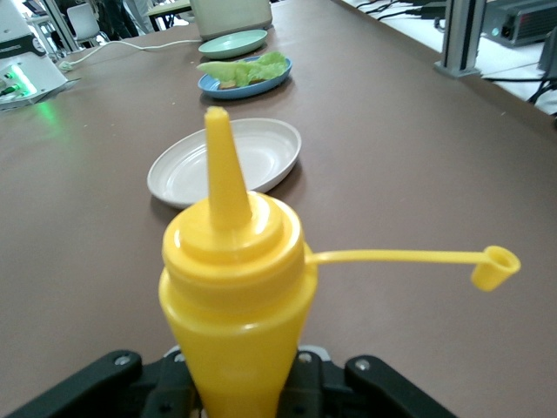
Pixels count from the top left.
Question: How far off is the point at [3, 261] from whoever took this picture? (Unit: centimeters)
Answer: 38.8

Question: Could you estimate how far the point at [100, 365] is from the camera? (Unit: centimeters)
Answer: 10.6

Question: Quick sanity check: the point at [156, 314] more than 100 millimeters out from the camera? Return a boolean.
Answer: true

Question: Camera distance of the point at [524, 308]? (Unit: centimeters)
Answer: 23.1

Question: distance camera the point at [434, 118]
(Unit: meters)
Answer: 0.456

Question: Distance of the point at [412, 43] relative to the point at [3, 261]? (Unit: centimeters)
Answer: 81.0

